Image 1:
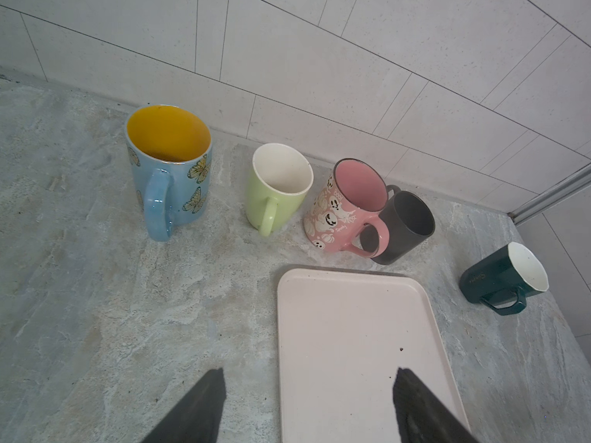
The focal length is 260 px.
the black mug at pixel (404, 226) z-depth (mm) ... 375
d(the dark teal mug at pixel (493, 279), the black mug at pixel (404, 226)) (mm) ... 204
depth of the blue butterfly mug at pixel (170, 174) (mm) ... 278
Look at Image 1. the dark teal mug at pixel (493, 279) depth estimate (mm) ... 423
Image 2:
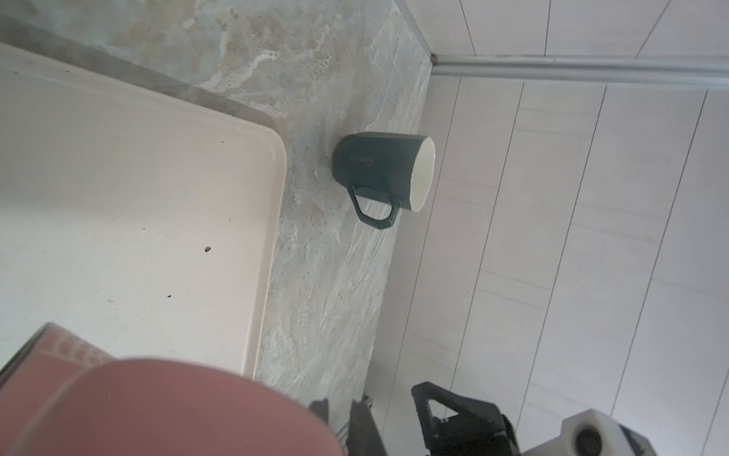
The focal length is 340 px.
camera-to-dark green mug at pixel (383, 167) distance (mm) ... 398
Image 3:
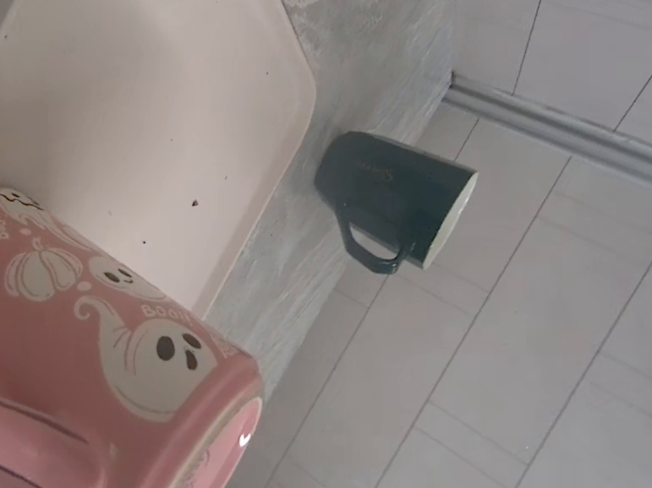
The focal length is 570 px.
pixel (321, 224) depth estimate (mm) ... 627
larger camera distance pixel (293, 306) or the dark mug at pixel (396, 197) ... pixel (293, 306)
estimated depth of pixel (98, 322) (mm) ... 153
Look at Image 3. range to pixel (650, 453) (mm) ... 818
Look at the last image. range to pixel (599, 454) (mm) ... 824
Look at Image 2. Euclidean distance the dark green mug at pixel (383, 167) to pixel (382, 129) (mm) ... 178
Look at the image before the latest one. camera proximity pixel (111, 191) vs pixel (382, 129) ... pixel (111, 191)
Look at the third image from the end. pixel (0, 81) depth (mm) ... 391
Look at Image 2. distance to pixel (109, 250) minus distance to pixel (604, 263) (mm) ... -457
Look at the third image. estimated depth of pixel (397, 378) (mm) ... 864
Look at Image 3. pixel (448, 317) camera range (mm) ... 872
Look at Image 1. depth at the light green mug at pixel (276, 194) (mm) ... 318
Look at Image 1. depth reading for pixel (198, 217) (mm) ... 372
